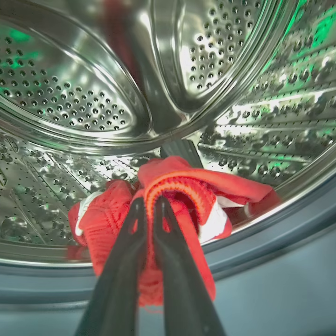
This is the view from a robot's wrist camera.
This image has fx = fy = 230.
Operator: Give me the depth of the surface at (319, 307).
Robot: about 12.3cm
Operator: Need to know the nearer one: the surface at (283, 224) or the surface at (291, 320).
Robot: the surface at (291, 320)
Operator: Checking: how far is the surface at (256, 229) from my camera right now?
Robot: about 16.9cm
